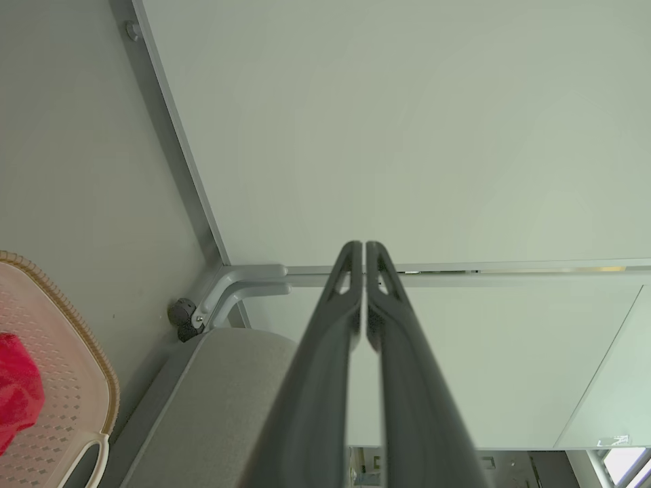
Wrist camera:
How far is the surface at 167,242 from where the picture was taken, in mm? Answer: approx. 807 mm
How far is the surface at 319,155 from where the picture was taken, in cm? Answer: approx. 73.4 cm
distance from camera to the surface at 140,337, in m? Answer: approx. 0.718 m
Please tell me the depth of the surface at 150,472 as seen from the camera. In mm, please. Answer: approx. 537 mm
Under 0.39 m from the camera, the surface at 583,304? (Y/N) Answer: N
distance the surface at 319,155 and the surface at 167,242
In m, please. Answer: approx. 0.411 m
